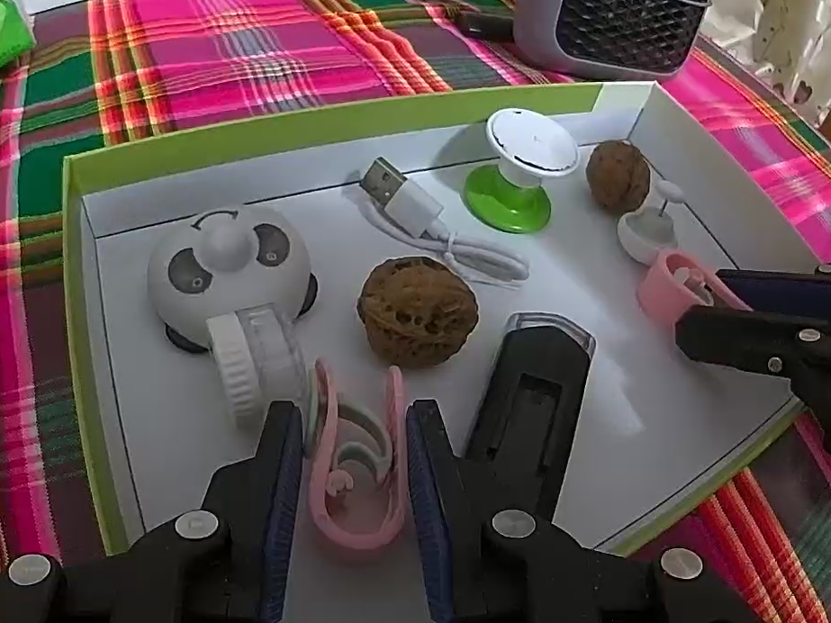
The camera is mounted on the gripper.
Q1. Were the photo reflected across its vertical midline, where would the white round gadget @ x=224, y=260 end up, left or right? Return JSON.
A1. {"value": "right"}

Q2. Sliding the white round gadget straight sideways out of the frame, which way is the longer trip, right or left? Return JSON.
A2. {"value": "right"}

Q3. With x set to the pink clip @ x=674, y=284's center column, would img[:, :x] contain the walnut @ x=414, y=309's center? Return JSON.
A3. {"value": "yes"}

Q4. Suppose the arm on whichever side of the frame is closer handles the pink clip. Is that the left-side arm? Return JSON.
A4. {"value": "no"}

